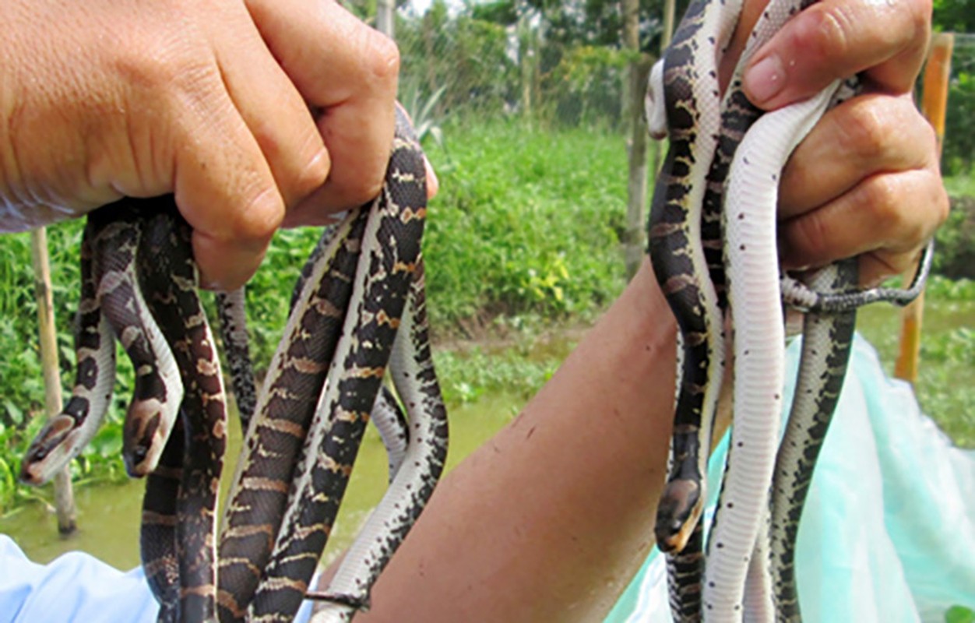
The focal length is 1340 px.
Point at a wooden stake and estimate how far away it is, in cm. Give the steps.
Location: (938, 120)
Edge pixels: (906, 380), (944, 32)
Apparent size = √((944 - 906)² + (380 - 32)²) = 350 px
Actual size ≈ 75.0 cm
Distance from the camera = focal length × actual size / apparent size = 1340 × 75.0 / 350 = 287.1 cm
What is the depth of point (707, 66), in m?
1.452
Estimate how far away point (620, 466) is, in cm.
154.7
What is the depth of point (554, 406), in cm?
161.7
